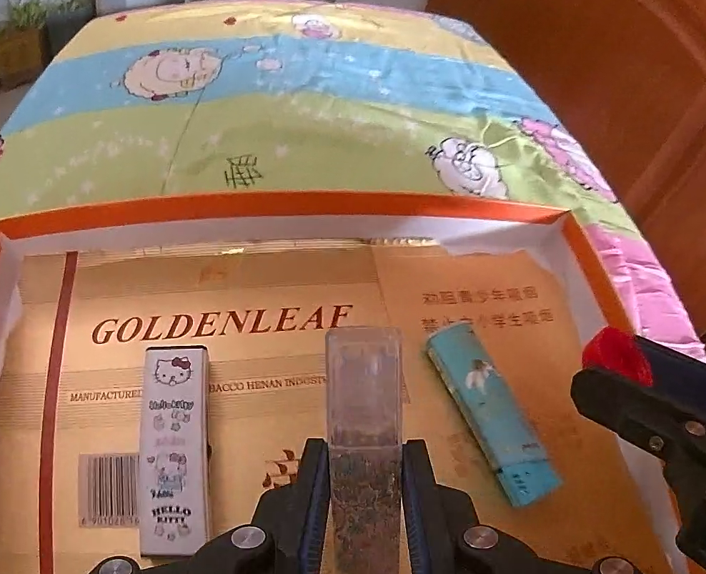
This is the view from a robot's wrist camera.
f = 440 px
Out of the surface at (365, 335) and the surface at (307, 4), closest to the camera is the surface at (365, 335).
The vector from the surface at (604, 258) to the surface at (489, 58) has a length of 31 cm.
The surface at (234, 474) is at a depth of 14 cm.
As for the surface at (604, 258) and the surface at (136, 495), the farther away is the surface at (604, 258).
